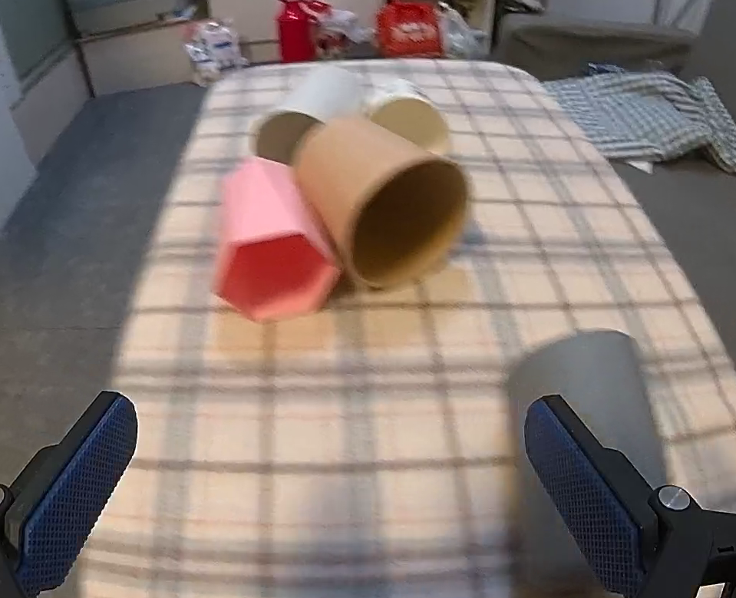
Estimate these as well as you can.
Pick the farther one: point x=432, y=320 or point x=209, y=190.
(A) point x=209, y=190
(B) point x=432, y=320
(A) point x=209, y=190
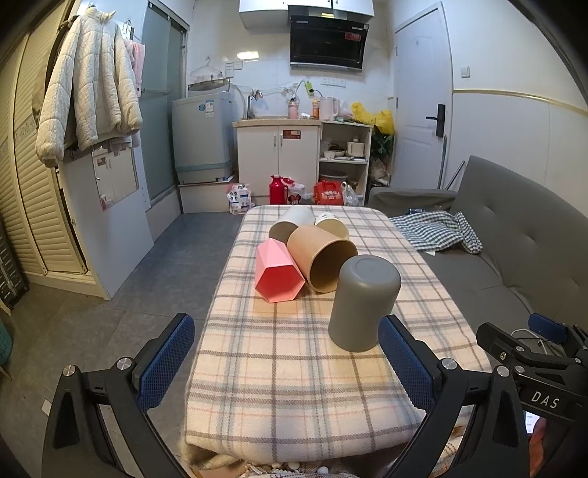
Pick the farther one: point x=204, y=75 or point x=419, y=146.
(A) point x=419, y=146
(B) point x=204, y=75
(B) point x=204, y=75
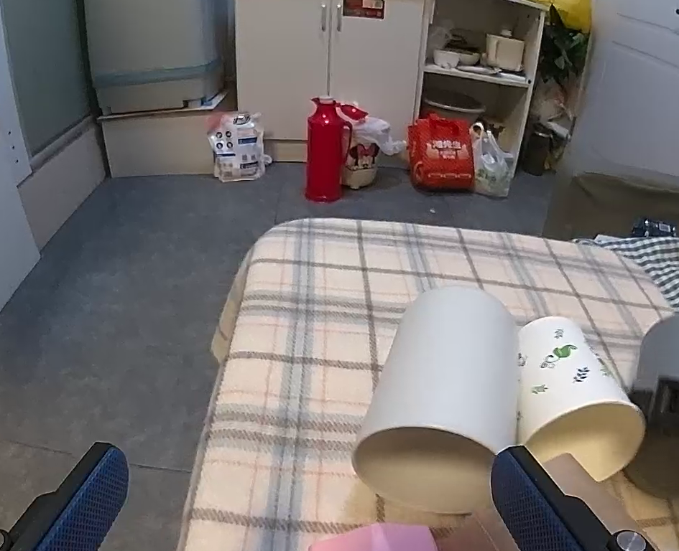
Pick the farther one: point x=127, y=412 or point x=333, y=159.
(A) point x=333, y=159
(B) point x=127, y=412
(A) point x=333, y=159
